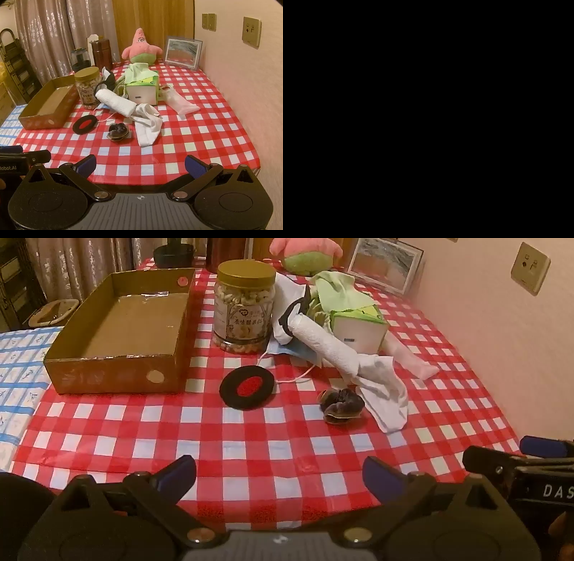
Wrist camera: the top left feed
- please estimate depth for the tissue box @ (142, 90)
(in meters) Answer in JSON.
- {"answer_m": 0.414}
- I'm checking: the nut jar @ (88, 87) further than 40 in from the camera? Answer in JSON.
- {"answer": false}
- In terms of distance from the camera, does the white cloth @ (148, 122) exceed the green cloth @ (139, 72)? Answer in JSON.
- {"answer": false}
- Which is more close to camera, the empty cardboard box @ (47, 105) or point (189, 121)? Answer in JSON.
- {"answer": "point (189, 121)"}
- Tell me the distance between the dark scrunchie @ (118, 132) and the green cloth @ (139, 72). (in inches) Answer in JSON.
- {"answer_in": 9.4}
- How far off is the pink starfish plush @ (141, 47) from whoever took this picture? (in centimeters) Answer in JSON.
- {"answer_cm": 67.5}
